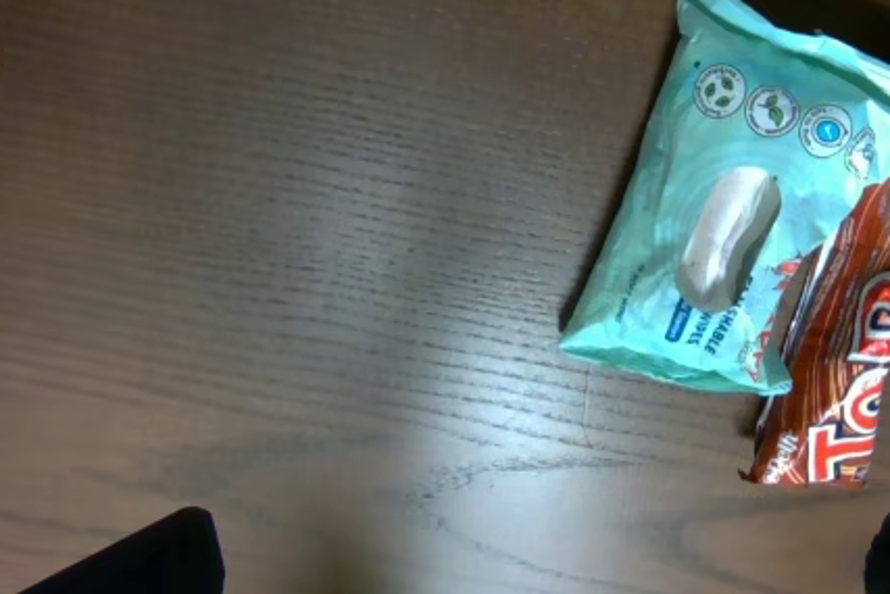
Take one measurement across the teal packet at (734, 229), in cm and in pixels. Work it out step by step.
Actual size ≈ 11.3 cm
Edges: (662, 378), (829, 38)
Apparent size = sqrt((829 - 662)^2 + (378 - 38)^2) = 379 px
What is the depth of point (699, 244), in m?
0.198
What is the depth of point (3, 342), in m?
0.246
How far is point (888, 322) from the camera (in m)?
0.215
